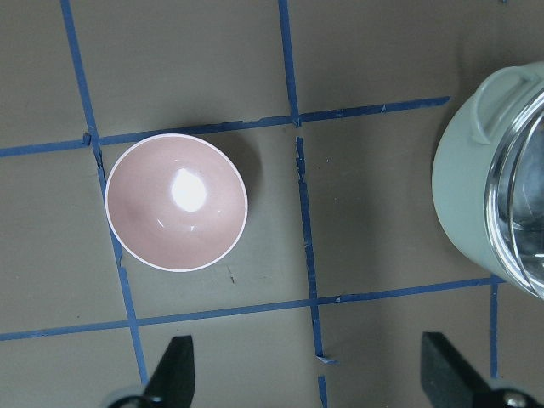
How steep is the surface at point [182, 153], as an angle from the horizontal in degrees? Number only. 55
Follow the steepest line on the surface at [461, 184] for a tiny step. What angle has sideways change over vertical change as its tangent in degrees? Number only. 2
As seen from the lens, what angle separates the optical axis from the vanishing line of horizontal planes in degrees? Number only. 78
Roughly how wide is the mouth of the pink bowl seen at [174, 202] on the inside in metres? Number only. 0.139
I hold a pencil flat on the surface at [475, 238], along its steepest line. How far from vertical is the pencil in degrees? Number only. 2
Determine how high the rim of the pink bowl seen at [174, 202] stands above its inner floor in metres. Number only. 0.063
